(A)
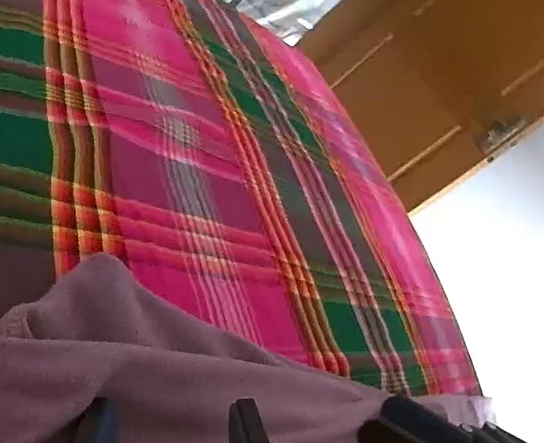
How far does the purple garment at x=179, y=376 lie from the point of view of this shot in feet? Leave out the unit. 0.4
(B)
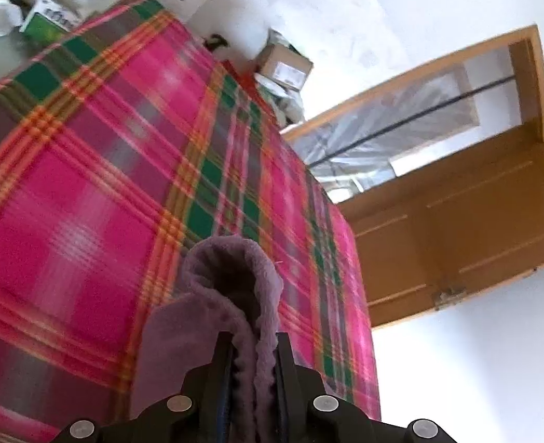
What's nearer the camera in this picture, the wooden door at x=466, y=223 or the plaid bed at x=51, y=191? plaid bed
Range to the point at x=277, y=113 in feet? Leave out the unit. 4.1
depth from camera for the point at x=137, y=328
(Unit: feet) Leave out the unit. 0.7
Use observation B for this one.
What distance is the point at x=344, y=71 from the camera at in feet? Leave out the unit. 4.5
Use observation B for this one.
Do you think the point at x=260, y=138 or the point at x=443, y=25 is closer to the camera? point at x=260, y=138
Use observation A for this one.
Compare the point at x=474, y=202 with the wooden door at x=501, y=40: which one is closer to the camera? wooden door at x=501, y=40
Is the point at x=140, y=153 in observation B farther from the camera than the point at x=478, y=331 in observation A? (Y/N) N
